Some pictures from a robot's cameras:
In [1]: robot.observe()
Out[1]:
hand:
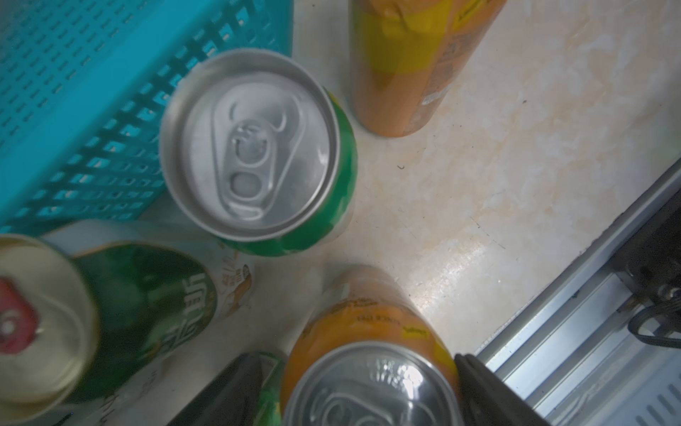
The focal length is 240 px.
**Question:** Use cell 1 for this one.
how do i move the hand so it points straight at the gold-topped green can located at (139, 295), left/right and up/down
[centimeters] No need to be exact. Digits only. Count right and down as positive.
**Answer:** -7, -3

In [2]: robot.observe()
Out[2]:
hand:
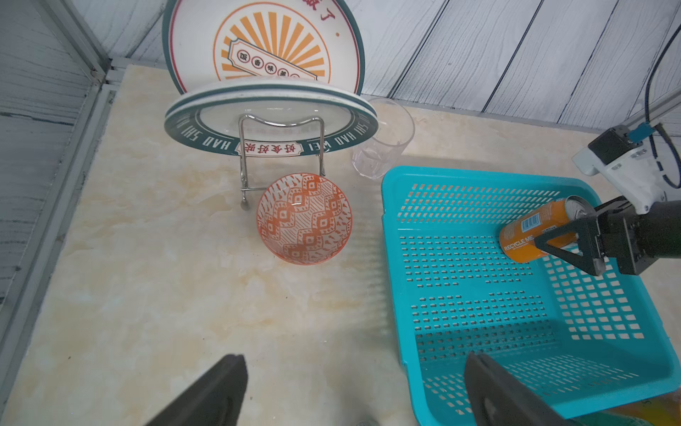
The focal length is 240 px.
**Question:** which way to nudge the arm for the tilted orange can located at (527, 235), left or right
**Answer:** right

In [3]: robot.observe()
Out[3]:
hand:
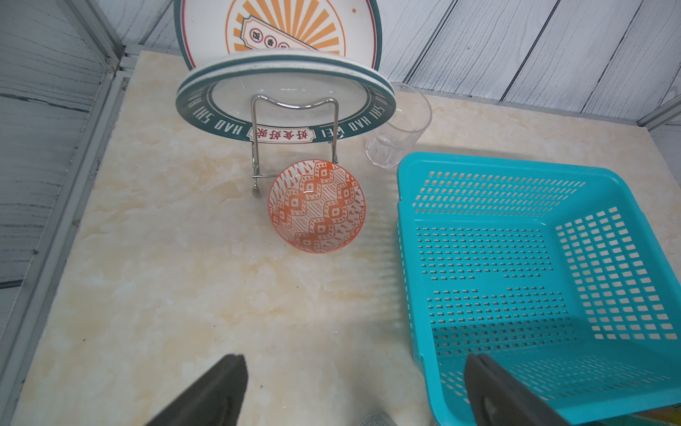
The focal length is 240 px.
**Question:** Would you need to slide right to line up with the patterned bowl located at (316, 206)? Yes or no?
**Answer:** No

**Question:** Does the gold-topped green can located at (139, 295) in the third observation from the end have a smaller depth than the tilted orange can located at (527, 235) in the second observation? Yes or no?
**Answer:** Yes

